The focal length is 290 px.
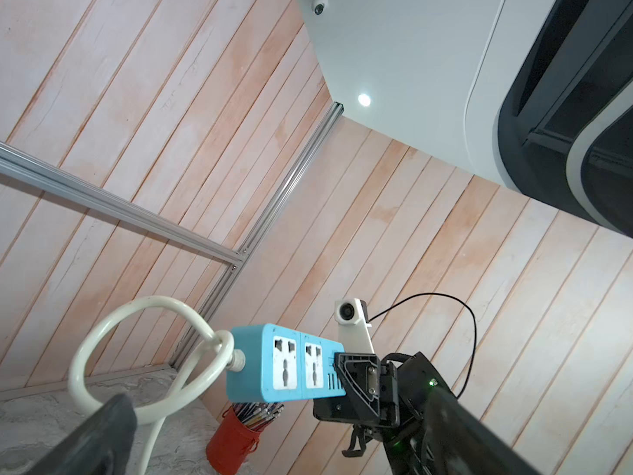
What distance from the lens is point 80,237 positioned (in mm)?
474

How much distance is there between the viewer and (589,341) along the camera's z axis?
27.74 inches

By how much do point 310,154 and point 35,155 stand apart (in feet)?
2.277

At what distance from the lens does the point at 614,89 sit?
2220 millimetres

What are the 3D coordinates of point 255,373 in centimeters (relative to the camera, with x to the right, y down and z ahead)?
(-4.0, 8.2, 18.4)

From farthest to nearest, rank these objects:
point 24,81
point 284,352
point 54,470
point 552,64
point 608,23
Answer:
1. point 552,64
2. point 608,23
3. point 24,81
4. point 284,352
5. point 54,470

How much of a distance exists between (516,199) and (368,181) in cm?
36.8

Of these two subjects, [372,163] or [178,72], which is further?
[372,163]

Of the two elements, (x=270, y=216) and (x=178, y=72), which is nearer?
(x=178, y=72)

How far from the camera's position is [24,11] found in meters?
0.296

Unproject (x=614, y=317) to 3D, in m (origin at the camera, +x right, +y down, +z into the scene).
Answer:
(0.625, 0.158, 0.704)

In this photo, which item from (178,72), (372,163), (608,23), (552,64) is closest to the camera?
(178,72)

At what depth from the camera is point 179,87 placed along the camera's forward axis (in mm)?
516

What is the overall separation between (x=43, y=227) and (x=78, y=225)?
0.051 metres

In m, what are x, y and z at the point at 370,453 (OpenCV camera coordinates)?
(0.128, 0.501, 0.746)

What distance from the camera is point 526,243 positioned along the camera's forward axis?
0.783m

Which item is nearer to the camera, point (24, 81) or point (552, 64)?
point (24, 81)

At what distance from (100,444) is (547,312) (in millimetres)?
889

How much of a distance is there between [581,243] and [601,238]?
0.124 feet

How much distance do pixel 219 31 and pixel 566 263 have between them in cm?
89.1

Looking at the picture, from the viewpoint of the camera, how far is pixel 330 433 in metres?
0.774

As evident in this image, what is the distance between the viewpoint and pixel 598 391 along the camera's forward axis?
0.678m

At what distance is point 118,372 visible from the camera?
671 millimetres
